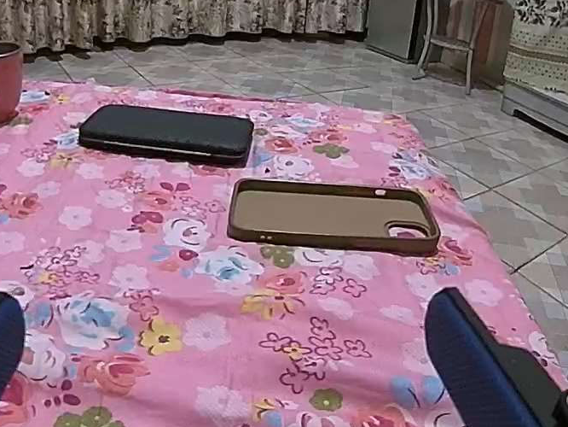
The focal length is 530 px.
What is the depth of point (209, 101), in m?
0.570
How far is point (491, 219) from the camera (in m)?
1.291
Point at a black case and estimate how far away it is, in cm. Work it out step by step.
Pixel: (136, 131)
Opposite edges: (82, 124), (250, 143)
Apparent size = sqrt((250 - 82)^2 + (143 - 124)^2) = 169 px
Real size: about 15.4 cm
Distance = focal length * real size / apparent size = 530 * 15.4 / 169 = 48.3 cm
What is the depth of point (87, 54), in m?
2.526
